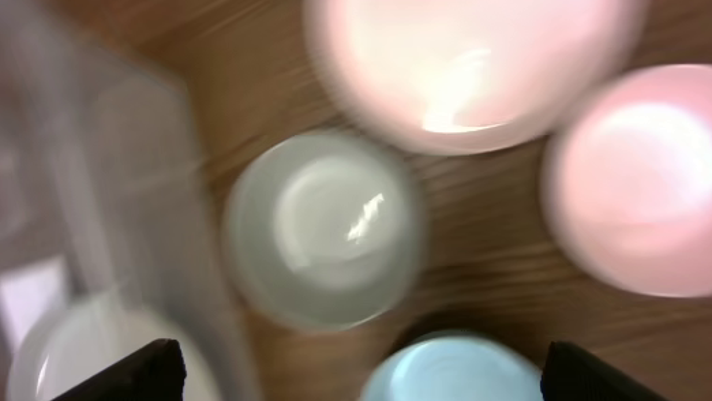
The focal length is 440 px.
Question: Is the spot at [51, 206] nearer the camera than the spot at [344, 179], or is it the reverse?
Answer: the spot at [344, 179]

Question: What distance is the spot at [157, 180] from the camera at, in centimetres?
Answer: 33.9 cm

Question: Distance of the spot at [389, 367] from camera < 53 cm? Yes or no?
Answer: yes

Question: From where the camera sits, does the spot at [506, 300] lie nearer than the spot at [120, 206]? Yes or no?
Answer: yes

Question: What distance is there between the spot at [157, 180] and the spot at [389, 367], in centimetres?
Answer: 22.0 cm

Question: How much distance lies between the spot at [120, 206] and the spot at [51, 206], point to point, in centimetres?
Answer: 6.8 cm

